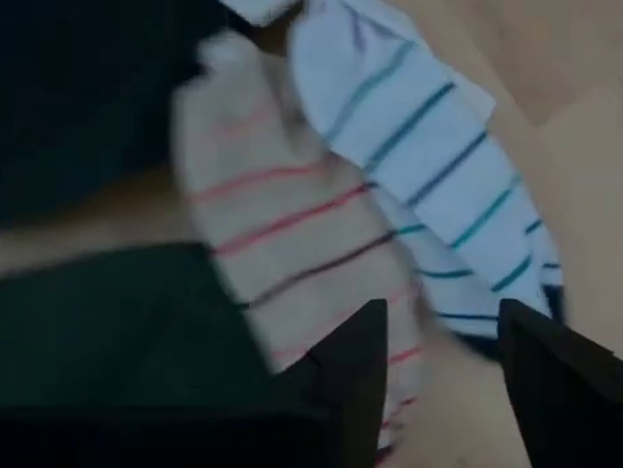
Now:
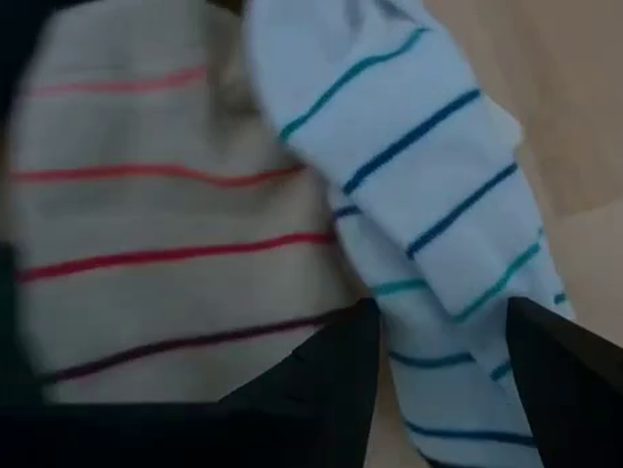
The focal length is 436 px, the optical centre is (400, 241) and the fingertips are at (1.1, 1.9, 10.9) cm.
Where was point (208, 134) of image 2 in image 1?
[284, 141]
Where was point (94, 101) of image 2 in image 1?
[218, 140]
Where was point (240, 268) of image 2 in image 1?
[327, 221]
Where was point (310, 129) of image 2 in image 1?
[342, 135]
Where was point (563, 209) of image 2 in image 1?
[537, 119]
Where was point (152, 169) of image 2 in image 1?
[260, 173]
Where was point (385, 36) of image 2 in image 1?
[381, 54]
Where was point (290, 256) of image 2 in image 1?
[353, 207]
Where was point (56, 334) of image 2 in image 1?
[242, 281]
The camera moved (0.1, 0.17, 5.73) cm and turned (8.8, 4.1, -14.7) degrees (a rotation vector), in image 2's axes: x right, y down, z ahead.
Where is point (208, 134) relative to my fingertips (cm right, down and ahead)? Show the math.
Same point in image 1: (284, 141)
Lens distortion: small
Corrected for the turn = (284, 141) rotated by (-8.8, -4.1, 14.7) degrees = (275, 178)
Parallax in x = 275 - 208 = 67 px
Pixels from centre = 275 - 400 = -125 px
Depth = (focal length × move right - pixels from centre × move ahead) / parallax = (436 × 0.1 - (-125) × 5.73) / 67 = (43.6 - (-716.25)) / 67 = 759.85 / 67 = 11.3 cm
Right of the camera = (x - centre x) × depth / focal length = (208 - 400) × 11.3 / 436 = -5.0 cm
Down from the camera = (y - centre y) × depth / focal length = (134 - 241) × 11.3 / 436 = -2.8 cm
From the fingertips = (right, down, depth) - fingertips = (-5.0, -2.8, 11.3) - (1.1, 1.9, 10.9) = (-6.1, -4.7, 0.4) cm
Between the fingers? no
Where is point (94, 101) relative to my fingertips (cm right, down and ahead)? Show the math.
Same point in image 1: (218, 140)
Lens distortion: small
Corrected for the turn = (218, 140) rotated by (-8.8, -4.1, 14.7) degrees = (210, 160)
Parallax in x = 210 - 94 = 116 px
Pixels from centre = 210 - 400 = -190 px
Depth = (focal length × move right - pixels from centre × move ahead) / parallax = (436 × 0.1 - (-190) × 5.73) / 116 = (43.6 - (-1088.7)) / 116 = 1132.3 / 116 = 9.8 cm
Right of the camera = (x - centre x) × depth / focal length = (94 - 400) × 9.8 / 436 = -6.9 cm
Down from the camera = (y - centre y) × depth / focal length = (101 - 241) × 9.8 / 436 = -3.1 cm
From the fingertips = (right, down, depth) - fingertips = (-6.9, -3.1, 9.8) - (1.1, 1.9, 10.9) = (-8.0, -5.0, -1.1) cm
Between the fingers? no
